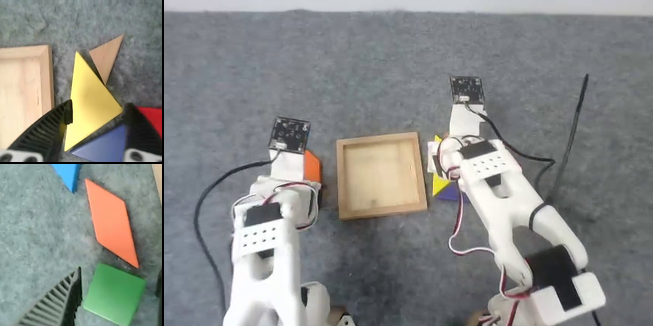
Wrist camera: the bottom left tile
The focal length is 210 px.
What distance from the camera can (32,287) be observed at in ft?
0.566

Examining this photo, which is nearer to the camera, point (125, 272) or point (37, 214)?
point (125, 272)

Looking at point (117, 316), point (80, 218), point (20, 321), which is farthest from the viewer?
point (80, 218)

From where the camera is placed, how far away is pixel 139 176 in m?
0.157

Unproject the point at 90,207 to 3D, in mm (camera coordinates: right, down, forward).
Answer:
(7, -28, 156)

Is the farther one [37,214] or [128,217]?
[37,214]

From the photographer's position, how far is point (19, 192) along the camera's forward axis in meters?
0.183

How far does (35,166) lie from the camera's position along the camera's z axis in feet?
0.595

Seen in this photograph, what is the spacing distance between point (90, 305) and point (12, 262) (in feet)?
0.245

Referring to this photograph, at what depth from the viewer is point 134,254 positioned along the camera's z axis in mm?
143

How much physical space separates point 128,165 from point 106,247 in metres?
0.065

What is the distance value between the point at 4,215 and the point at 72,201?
0.058 metres

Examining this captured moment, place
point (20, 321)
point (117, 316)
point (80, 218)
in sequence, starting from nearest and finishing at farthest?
point (20, 321), point (117, 316), point (80, 218)

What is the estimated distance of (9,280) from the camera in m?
0.179

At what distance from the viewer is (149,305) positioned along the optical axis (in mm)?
146

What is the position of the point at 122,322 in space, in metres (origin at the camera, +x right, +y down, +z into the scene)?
(0.028, 0.053, 0.142)

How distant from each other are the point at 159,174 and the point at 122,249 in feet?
0.192

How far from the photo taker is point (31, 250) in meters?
0.175

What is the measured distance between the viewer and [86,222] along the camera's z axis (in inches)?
6.48

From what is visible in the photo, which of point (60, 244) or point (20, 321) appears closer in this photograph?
point (20, 321)

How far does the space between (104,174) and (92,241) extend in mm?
53

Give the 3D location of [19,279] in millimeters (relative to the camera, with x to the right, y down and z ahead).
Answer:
(-49, 28, 177)

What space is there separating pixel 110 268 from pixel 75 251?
0.033 metres
